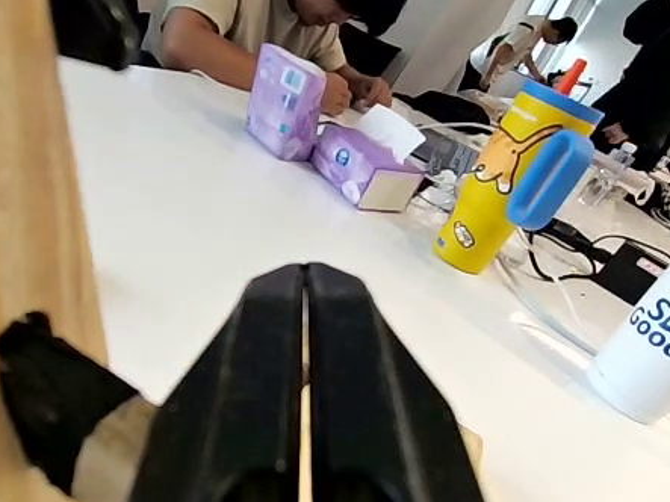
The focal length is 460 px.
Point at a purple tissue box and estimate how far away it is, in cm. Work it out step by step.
Pixel: (289, 82)
Opposite edges: (275, 154), (296, 57)
Apparent size = √((296 − 275)² + (154 − 57)²) = 99 px
Actual size ≈ 12.3 cm
Depth = focal length × actual size ÷ apparent size = 460 × 12.3 ÷ 99 = 57.2 cm
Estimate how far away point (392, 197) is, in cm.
59.2
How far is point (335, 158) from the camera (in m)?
0.603
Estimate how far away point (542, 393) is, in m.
0.386
